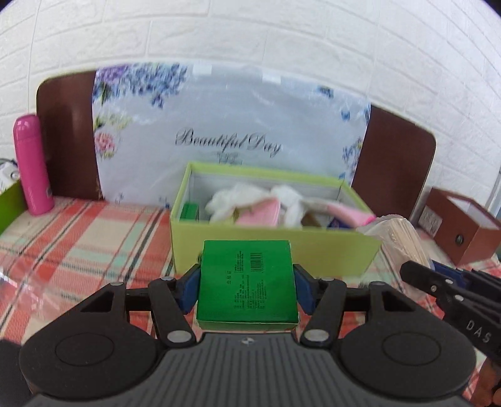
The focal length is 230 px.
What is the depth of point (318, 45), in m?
0.303
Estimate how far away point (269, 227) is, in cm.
24.8
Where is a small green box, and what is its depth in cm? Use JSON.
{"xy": [247, 287], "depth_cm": 12.4}
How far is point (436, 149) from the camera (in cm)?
40.6
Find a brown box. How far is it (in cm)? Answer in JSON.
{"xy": [442, 219], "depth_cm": 40.7}
